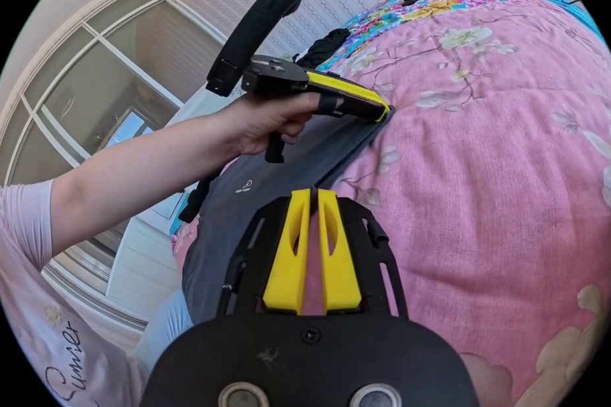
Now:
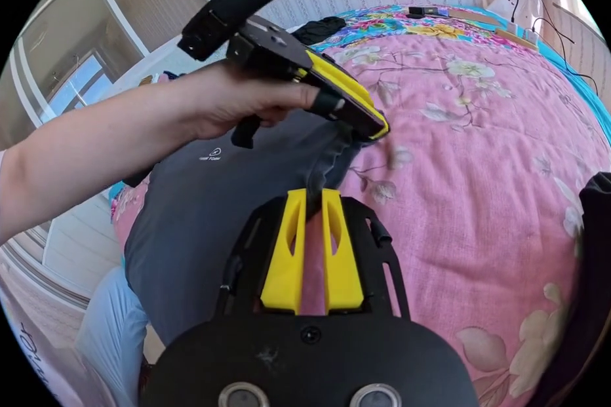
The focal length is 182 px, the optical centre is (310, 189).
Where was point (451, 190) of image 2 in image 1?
[443, 184]
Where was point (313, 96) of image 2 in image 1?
moved
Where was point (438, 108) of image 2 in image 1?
[433, 92]
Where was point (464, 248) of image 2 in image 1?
[460, 253]
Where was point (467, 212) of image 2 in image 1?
[463, 207]
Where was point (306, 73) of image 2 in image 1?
moved
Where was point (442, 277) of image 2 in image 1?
[431, 290]
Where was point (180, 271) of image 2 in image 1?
[220, 288]
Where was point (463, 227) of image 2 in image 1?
[458, 227]
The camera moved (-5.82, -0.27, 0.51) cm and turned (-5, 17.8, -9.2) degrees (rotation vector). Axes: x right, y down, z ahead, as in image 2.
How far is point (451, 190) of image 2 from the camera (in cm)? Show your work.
Same point in image 1: (443, 184)
Lens distortion: too large to triangulate
Estimated depth ≈ 11.9 cm
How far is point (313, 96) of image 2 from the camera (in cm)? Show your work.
Same point in image 1: it moved, so can't triangulate
Estimated depth ≈ 12.3 cm
